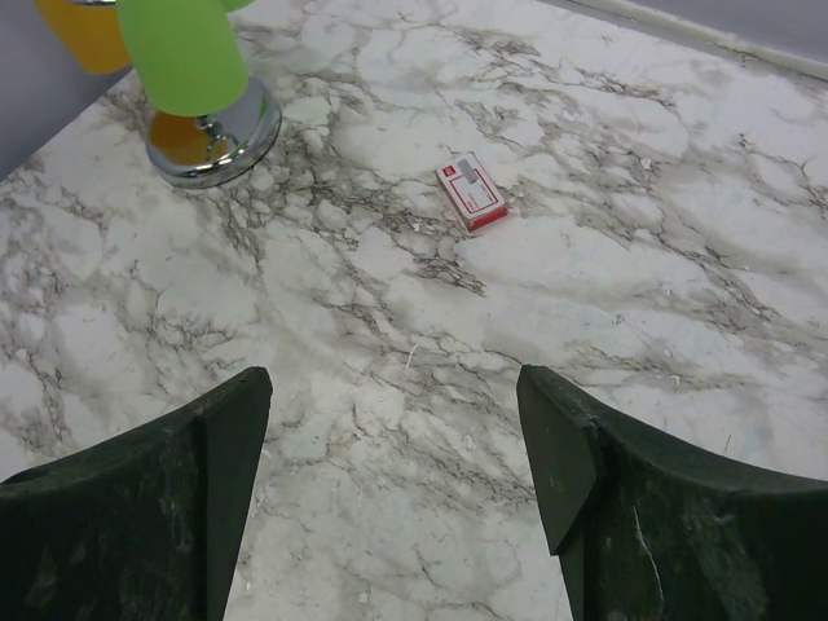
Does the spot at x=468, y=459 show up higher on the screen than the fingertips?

no

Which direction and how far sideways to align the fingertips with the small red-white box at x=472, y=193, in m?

0.06 meters to the right

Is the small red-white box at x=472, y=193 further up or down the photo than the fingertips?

up

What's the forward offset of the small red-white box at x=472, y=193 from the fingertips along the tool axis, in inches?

11 inches

